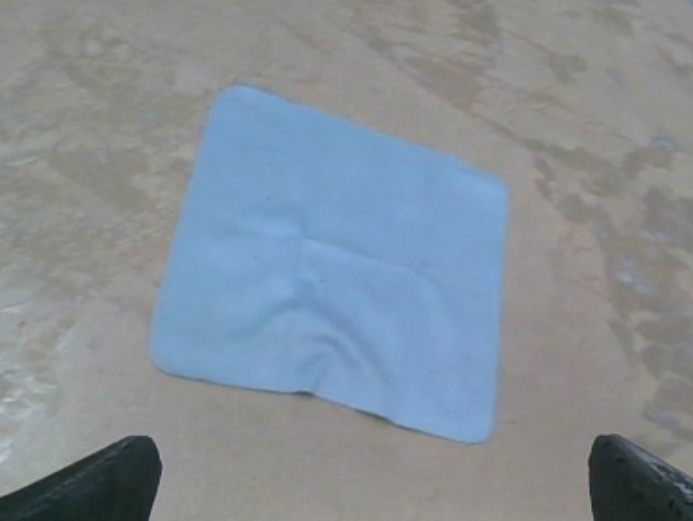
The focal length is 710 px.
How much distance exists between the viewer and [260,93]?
32.3cm

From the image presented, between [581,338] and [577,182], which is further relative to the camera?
[577,182]

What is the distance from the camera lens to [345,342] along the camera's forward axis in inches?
10.83

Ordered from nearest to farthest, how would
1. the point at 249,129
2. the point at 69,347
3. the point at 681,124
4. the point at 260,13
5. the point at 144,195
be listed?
1. the point at 69,347
2. the point at 144,195
3. the point at 249,129
4. the point at 260,13
5. the point at 681,124

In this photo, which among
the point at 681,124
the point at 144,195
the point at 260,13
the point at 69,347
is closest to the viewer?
the point at 69,347

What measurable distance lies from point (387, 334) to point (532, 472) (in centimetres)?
8.1

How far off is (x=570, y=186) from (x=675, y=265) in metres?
0.07

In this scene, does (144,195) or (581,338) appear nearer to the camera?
(144,195)

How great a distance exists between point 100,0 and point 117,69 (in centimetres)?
3.7

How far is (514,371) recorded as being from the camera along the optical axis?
0.29 m

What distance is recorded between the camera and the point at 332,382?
266mm

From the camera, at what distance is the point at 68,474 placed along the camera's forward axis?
0.12 meters

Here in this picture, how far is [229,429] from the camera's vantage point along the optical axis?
24.7 centimetres

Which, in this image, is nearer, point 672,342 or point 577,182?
point 672,342

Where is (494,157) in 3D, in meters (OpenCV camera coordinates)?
(0.073, -0.050, 0.349)

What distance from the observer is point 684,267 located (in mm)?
354

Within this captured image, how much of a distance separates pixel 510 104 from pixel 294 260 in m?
0.16

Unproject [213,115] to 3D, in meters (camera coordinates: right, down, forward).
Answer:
(-0.055, -0.060, 0.310)

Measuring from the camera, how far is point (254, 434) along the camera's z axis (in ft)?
0.82

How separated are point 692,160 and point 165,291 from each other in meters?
0.30

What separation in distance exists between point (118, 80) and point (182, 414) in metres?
0.14

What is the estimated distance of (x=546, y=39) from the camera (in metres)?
0.41

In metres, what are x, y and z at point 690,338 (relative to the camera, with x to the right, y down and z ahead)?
(0.169, 0.038, 0.332)
